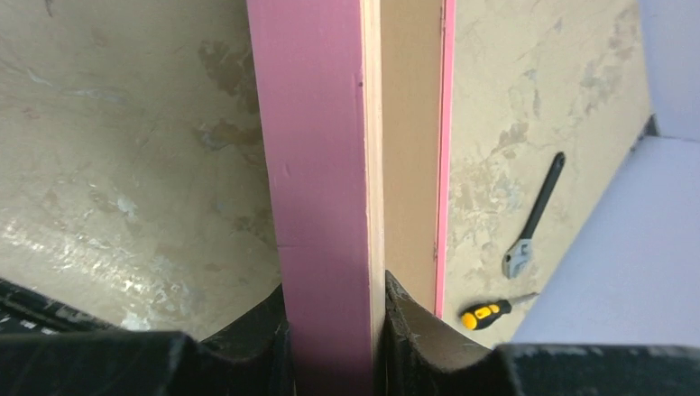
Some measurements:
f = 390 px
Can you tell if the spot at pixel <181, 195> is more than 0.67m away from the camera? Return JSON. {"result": false}
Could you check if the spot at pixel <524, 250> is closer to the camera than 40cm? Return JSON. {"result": false}
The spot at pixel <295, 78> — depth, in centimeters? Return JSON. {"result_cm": 7.8}
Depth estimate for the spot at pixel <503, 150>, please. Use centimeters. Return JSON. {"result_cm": 47.4}
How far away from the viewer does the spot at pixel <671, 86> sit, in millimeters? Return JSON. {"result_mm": 652}
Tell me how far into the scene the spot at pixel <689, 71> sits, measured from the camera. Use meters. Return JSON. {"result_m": 0.617}
